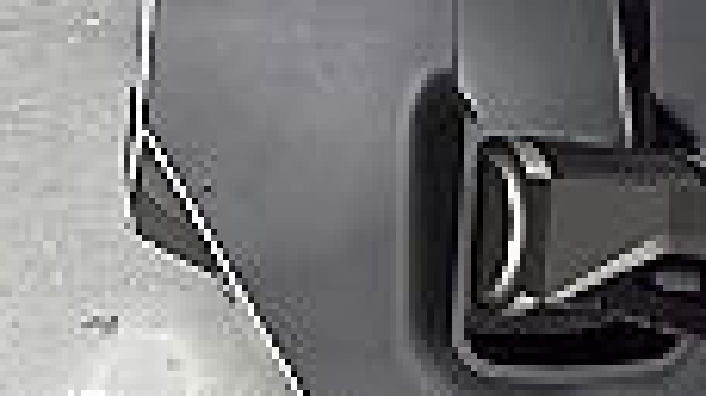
please estimate depth for point [591, 225]
1. 12.5 inches
2. 44.5 inches
3. 23.5 inches
1. 12.5 inches
Please tell me the depth of point [120, 318] as seen from the camera.
1. 60.0 inches
2. 28.0 inches
2. 28.0 inches
Can you see whether point [603, 269] or point [418, 9] is farther from the camera?
1. point [603, 269]
2. point [418, 9]
2. point [418, 9]
Is the distance from the camera to point [647, 15] greater than the distance to point [46, 163]?
1. Yes
2. No
2. No
Depth estimate for point [560, 126], please.
1. 19.5 inches
2. 78.8 inches
3. 39.2 inches
4. 9.7 inches
1. 19.5 inches
